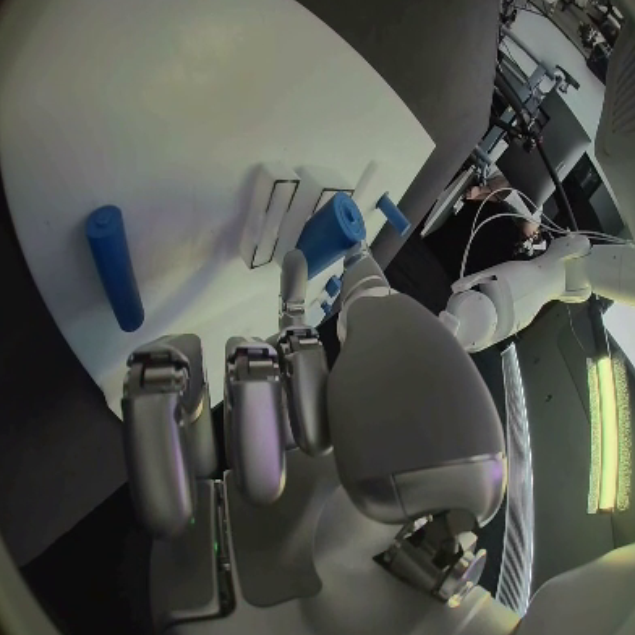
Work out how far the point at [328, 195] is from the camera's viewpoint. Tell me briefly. About 126 millimeters from the camera.
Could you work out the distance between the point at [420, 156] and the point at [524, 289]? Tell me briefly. They're about 258 millimeters apart.
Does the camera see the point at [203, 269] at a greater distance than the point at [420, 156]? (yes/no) No
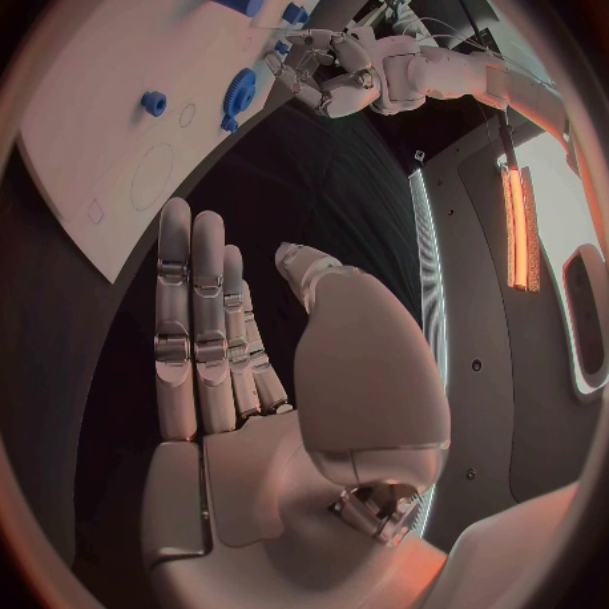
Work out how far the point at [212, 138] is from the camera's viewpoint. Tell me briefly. About 202 millimeters from the camera.
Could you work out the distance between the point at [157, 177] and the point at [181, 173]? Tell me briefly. They're about 49 millimeters apart.
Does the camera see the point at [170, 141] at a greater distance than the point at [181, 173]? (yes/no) No
